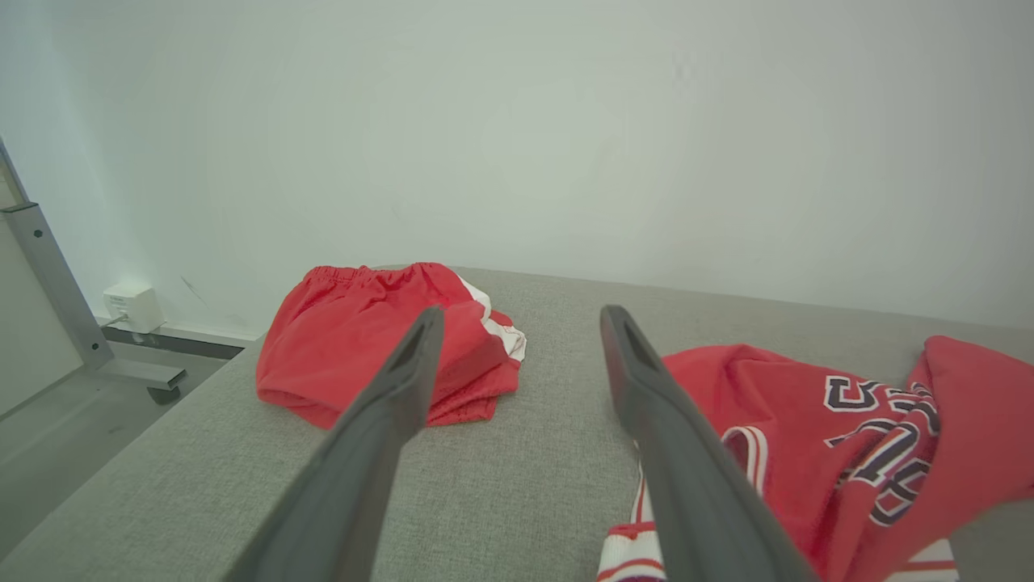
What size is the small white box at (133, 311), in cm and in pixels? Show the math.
Real size ≈ 10.6 cm
Edges: (124, 283), (141, 332)
Size in the image = √((141 - 124)² + (332 - 283)²) = 52 px
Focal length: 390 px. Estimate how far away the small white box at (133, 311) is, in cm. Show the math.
Distance from the camera = focal length · real size / size in the image = 390 · 10.6 / 52 = 79.5 cm
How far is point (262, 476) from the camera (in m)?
0.230
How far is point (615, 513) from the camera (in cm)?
21.3
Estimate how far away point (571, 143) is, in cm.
55.9
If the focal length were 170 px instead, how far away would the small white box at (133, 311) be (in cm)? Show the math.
Distance from the camera = focal length · real size / size in the image = 170 · 10.6 / 52 = 34.7 cm
